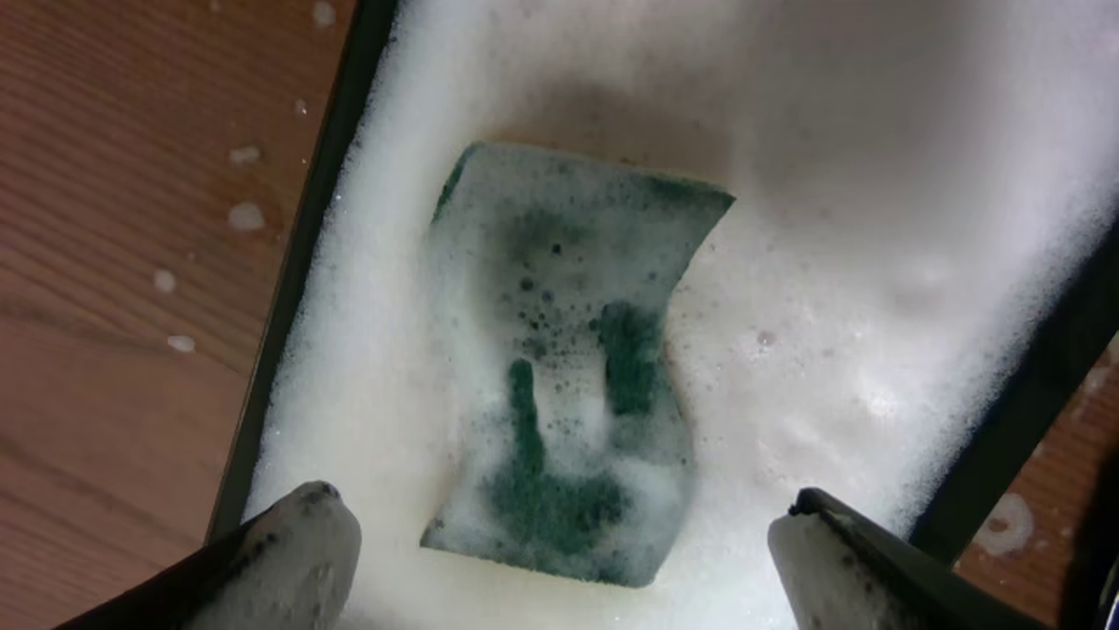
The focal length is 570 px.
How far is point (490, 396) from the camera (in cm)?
16.7
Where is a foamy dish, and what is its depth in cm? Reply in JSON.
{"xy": [313, 245], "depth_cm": 18.0}
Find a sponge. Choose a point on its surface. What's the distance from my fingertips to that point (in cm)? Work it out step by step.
Where the fingertips would meet: at (557, 517), depth ~ 9.5 cm
Sponge: at (569, 412), depth ~ 16.5 cm
Forward = object depth - fingertip depth = 16.5 - 9.5 = 7.0 cm
Right of the fingertips ~ 0.3 cm
Down from the fingertips ~ -0.6 cm
Straight-line distance = sqrt(forward**2 + right**2 + down**2) = sqrt(7.0**2 + 0.3**2 + (-0.6)**2) = 7.0 cm
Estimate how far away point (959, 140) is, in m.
0.155
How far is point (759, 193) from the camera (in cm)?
16.2
